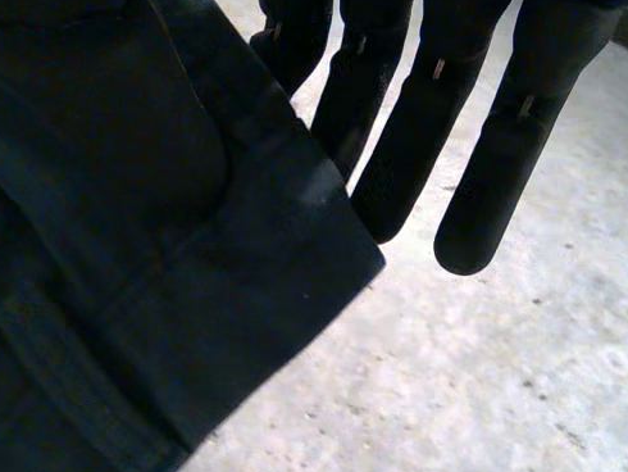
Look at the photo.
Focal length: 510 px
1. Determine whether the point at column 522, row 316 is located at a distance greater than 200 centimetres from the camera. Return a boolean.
False
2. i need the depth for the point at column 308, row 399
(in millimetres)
554 millimetres
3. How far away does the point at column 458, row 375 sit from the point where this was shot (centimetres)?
61.0 centimetres
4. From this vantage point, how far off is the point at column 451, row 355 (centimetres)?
62.5 centimetres
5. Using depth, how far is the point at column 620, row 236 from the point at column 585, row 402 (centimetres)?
32.1 centimetres
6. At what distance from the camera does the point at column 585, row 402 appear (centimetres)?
62.2 centimetres
